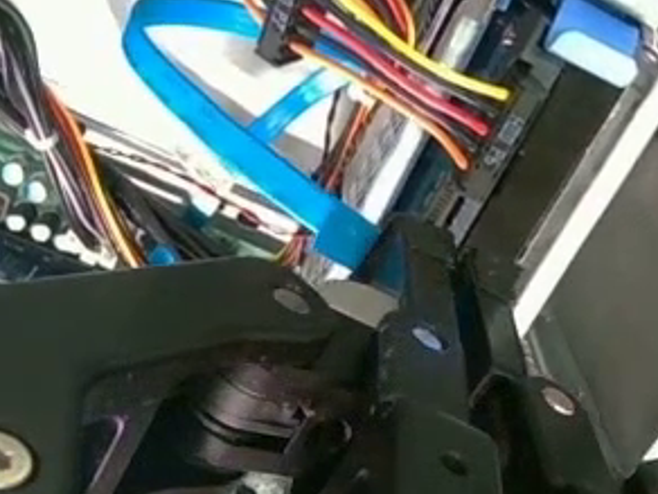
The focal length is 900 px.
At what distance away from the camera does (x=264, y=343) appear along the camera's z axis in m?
0.103

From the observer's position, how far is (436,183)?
188 millimetres

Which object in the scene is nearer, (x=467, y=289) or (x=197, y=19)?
(x=467, y=289)

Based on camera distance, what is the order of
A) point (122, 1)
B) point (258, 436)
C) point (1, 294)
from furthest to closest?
point (122, 1) > point (258, 436) > point (1, 294)

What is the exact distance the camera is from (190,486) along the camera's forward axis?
0.106 meters

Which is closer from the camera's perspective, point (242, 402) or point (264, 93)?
point (242, 402)

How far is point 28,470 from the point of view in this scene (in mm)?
69

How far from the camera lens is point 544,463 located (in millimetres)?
106

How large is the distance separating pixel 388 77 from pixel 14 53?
0.127 m

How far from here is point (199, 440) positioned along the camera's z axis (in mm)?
107

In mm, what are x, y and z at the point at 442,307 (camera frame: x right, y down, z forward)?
(16, 9, 128)

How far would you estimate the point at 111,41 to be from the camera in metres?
0.330

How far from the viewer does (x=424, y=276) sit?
13.6cm

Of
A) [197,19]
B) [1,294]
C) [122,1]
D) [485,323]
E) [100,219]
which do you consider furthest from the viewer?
[122,1]

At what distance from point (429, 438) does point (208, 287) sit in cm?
3.2

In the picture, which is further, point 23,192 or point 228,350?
point 23,192

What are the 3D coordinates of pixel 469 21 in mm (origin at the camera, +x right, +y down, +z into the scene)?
(28, -44, 178)

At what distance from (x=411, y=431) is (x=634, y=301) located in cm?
20.5

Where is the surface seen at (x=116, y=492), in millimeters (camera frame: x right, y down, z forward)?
(-24, 28, 100)

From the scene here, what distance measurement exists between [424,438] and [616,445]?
175 mm

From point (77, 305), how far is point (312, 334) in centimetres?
2.9

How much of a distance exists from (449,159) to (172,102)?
0.056 meters

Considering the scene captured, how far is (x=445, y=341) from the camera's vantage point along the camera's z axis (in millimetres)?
118
